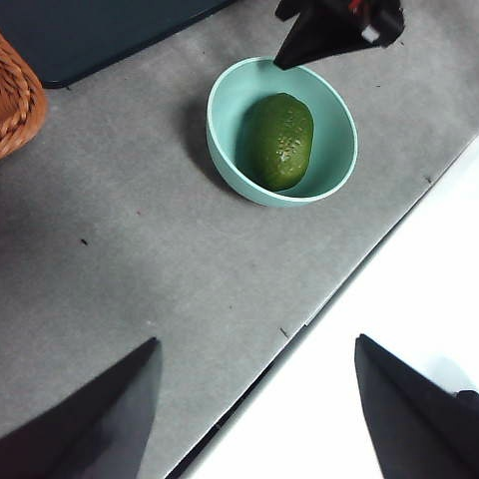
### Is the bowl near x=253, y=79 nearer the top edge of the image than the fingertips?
Yes

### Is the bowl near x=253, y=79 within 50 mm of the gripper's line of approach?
No

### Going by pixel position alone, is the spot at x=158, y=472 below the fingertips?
Yes

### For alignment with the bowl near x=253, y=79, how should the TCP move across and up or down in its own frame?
6 mm left; 64 mm up

